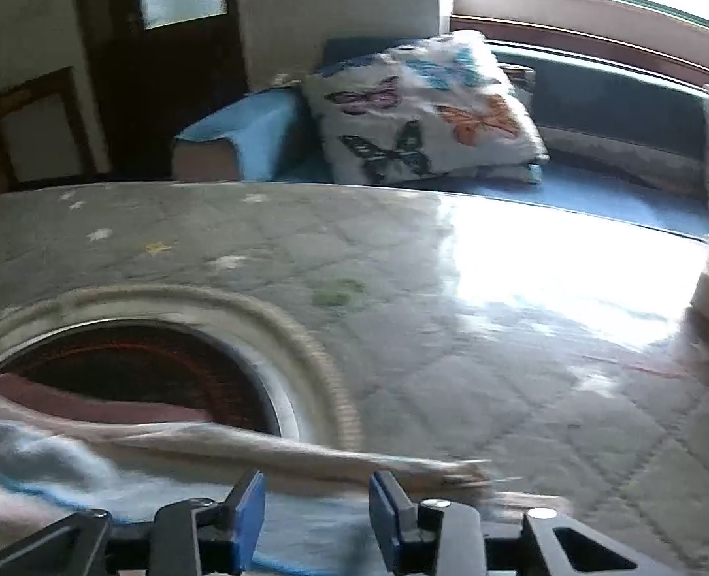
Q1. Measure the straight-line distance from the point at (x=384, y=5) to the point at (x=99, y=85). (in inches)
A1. 54.0 inches

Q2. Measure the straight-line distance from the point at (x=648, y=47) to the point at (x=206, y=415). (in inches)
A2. 93.8 inches

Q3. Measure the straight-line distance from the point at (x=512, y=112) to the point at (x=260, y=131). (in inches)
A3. 27.8 inches

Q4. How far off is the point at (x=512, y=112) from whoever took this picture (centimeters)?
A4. 129.0 centimeters

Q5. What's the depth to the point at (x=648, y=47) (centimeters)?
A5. 171.6 centimeters

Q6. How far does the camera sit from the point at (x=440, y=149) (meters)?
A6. 1.272 meters

